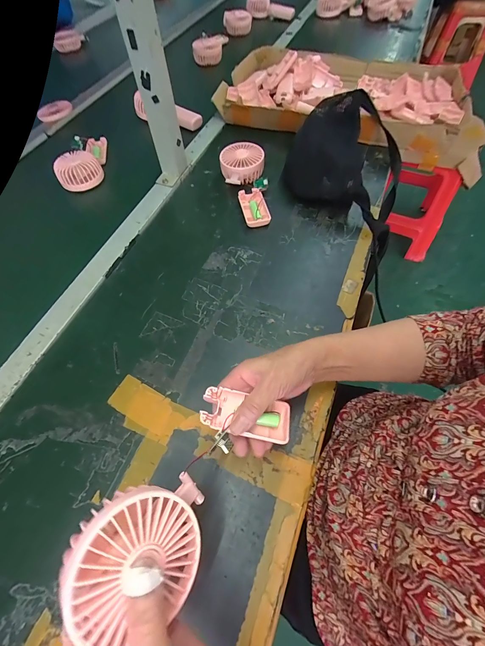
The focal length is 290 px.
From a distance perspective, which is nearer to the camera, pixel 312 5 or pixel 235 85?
pixel 235 85

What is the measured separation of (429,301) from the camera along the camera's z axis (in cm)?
132.7

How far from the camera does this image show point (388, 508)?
10.56 inches

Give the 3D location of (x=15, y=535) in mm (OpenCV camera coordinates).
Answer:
(-247, 231, 310)

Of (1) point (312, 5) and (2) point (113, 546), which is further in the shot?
(1) point (312, 5)

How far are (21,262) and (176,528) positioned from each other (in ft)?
2.671

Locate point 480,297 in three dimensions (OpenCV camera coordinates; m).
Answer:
(1.101, -0.119, 1.323)

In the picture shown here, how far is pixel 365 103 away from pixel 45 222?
0.792 m

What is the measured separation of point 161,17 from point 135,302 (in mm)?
1736

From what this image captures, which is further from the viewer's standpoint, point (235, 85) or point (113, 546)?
point (235, 85)

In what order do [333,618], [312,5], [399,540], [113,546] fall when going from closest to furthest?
[113,546]
[399,540]
[333,618]
[312,5]

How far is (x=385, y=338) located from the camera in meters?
0.323

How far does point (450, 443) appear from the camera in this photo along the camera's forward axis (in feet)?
0.762

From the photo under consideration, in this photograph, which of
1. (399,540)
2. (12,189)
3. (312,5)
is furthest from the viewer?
(312,5)

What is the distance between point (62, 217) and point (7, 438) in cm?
59.3

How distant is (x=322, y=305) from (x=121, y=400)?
31.5 centimetres

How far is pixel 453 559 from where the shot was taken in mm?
188

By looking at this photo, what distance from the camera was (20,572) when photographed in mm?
293

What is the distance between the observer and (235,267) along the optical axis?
0.481 metres

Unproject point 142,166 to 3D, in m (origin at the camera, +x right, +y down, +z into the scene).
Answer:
(-0.218, -0.342, 0.623)

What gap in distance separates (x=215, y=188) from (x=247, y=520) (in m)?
0.570

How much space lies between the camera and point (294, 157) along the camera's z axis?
0.518m

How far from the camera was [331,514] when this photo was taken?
332 millimetres
